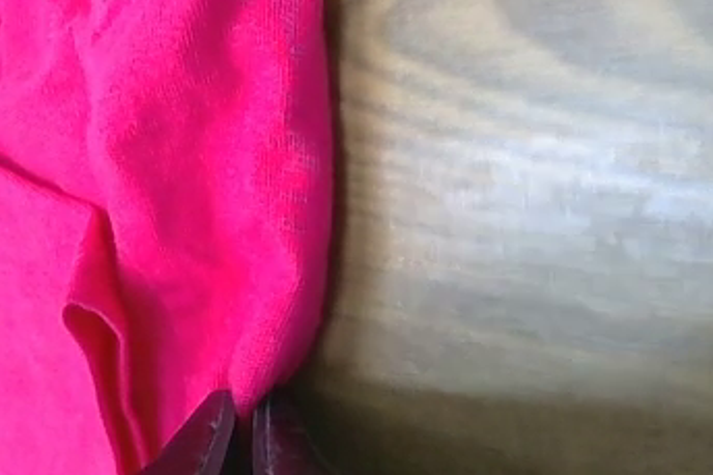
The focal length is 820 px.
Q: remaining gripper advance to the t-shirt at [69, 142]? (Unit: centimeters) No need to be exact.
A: 6 centimetres
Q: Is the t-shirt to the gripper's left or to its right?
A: Left
